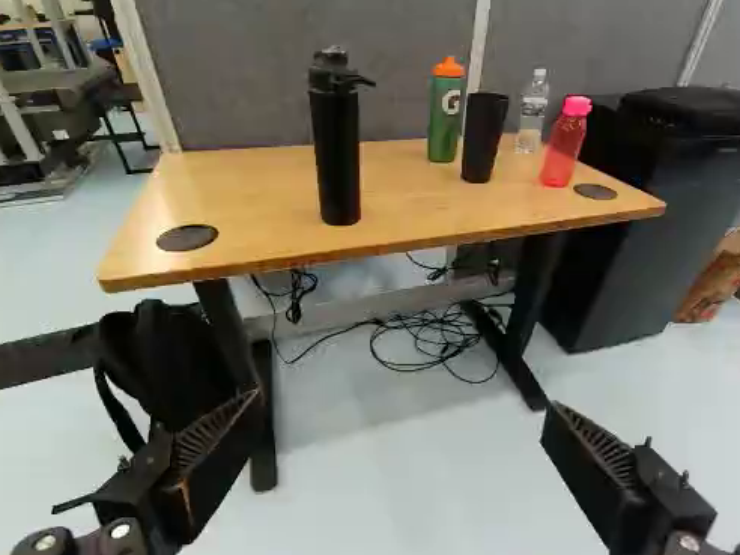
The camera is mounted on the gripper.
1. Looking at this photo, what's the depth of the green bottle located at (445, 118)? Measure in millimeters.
908 millimeters
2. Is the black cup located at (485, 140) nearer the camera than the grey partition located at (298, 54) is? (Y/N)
Y
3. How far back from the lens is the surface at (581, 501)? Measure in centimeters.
12.8 centimeters
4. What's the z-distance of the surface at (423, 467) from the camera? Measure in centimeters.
95.3 centimeters
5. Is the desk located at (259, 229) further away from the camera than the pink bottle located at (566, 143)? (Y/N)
N
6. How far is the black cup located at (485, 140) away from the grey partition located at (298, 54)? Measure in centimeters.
54.9 centimeters
